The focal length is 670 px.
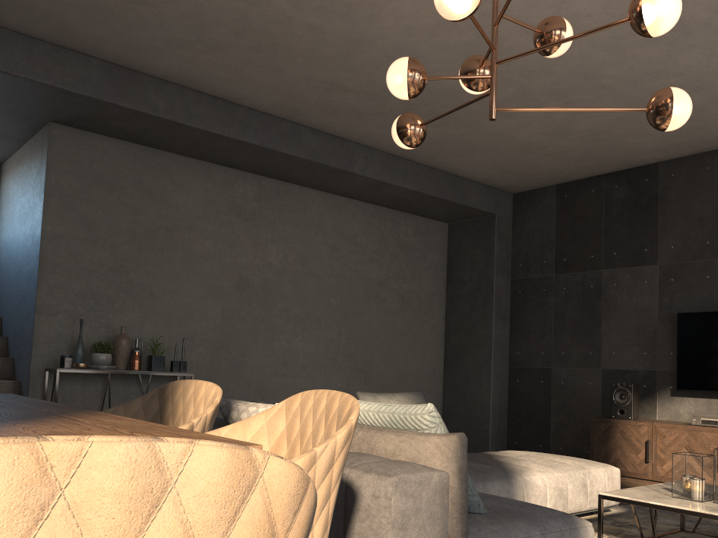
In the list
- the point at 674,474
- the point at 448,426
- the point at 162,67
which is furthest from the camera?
the point at 448,426

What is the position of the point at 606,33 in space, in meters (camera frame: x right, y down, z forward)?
(1.55, -1.46, 4.32)

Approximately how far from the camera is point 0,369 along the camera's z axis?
5.46 m

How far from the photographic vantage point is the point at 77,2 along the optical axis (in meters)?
4.24

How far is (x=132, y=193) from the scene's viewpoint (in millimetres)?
5788

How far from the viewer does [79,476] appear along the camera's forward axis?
1.20ft

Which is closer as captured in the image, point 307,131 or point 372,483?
point 372,483

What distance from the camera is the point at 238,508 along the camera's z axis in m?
0.43

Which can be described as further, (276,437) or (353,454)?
(353,454)

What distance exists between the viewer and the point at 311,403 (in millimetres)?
1555

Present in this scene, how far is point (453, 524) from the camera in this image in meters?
2.12

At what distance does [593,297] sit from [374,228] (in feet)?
8.02

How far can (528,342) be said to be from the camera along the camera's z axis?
24.6ft

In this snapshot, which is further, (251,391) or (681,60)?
(251,391)

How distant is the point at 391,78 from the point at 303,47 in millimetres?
1712

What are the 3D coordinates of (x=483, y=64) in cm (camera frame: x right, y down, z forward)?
(61, -101, 340)

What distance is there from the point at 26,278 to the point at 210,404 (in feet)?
14.0

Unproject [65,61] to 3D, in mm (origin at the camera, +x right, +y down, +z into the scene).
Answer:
(-2042, -1437, 4817)

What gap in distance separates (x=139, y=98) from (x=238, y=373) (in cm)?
257

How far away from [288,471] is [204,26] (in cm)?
445

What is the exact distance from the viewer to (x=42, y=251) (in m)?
5.27

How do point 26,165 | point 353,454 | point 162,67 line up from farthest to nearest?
point 26,165 > point 162,67 > point 353,454

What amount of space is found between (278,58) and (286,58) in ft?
0.21
